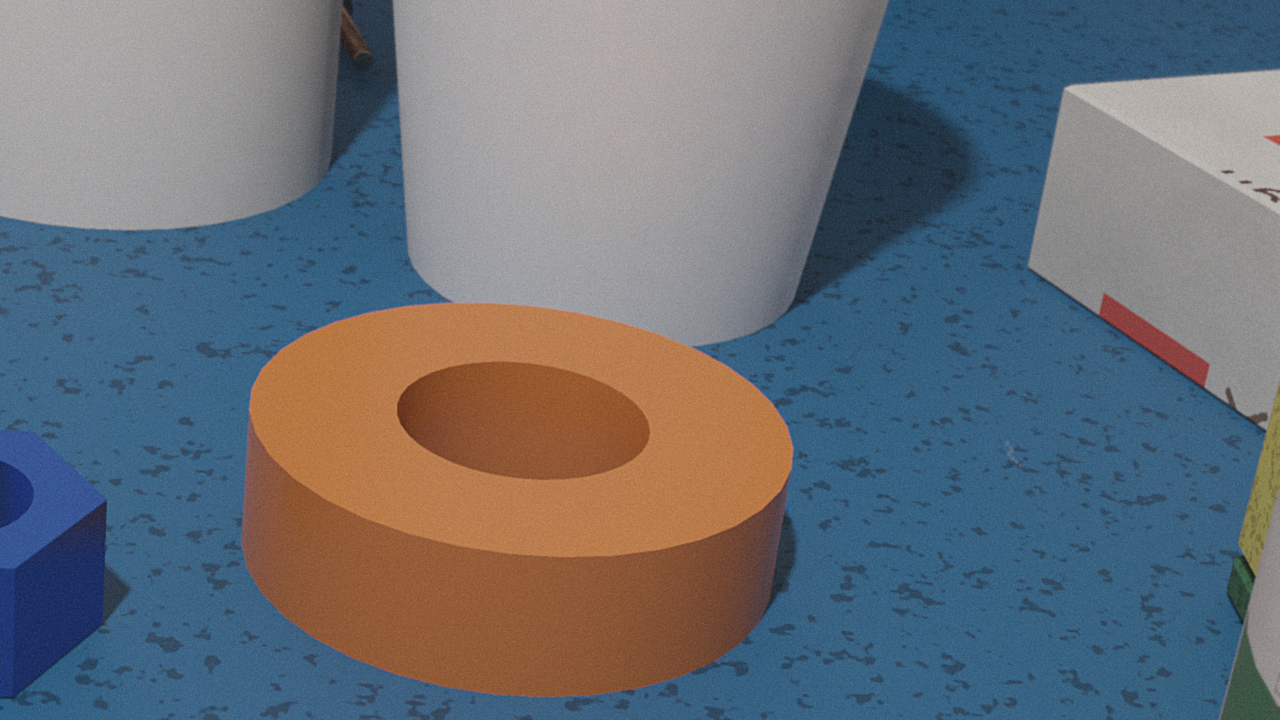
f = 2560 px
Question: Can you tell how far the spot at pixel (832, 203) is from the camera in mm? Roughly is fine.
Answer: 453 millimeters.

Question: Note to self: check how much farther the spot at pixel (207, 427) is from the camera than the spot at pixel (522, 668). Answer in mm. Roughly is fine.
Answer: 52 millimeters.

Question: Let me know the depth of the spot at pixel (1124, 317). Answer in mm. Roughly is fine.
Answer: 414 millimeters.

Question: The spot at pixel (1274, 560) is how far from the spot at pixel (355, 56) in mm? Roughly is fine.
Answer: 291 millimeters.

Question: Estimate how far the spot at pixel (832, 203) lies from the spot at pixel (1245, 445) in the physical scene. Answer in mm. Roughly is fine.
Answer: 98 millimeters.

Question: How far does the spot at pixel (522, 668) sit from the spot at pixel (1124, 317) in mm? Roughly is fine.
Answer: 155 millimeters.

